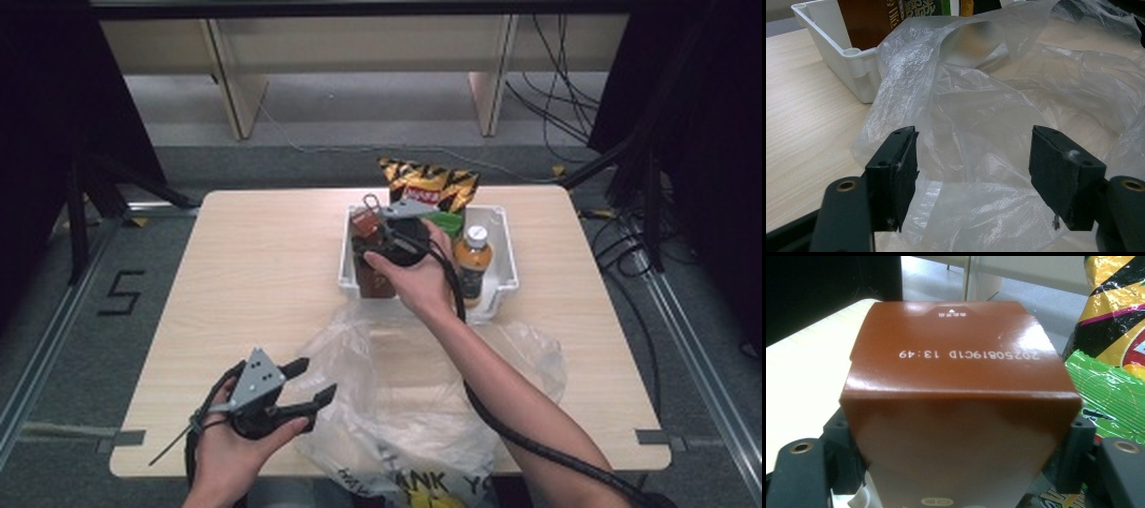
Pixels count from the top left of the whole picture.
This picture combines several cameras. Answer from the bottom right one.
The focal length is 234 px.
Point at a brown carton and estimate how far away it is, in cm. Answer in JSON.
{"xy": [957, 401], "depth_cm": 5.4}
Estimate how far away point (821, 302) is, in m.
1.186
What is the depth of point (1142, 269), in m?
0.115
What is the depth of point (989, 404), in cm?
5.5
